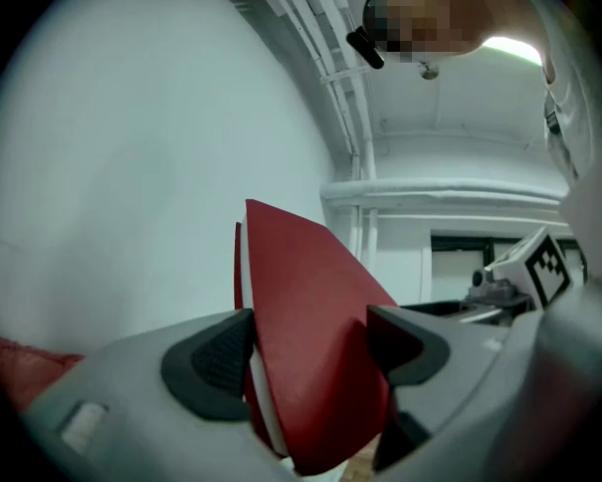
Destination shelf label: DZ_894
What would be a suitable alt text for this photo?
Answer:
A gripper's jaws hold an object in a white-walled room with pipes near the ceiling.
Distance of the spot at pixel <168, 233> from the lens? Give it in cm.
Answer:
~40.8 centimetres
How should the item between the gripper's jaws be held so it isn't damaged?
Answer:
Firmly but gently, without bending it.
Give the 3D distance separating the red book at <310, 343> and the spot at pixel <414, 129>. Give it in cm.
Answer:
~242.4 centimetres
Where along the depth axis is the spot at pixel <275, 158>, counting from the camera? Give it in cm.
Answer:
~83.7 centimetres
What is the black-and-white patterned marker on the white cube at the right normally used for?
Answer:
It is normally used to let a camera track position and orientation.
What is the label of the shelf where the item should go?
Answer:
The item should go to the shelf labelled DZ_894.
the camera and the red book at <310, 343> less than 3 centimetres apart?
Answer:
no
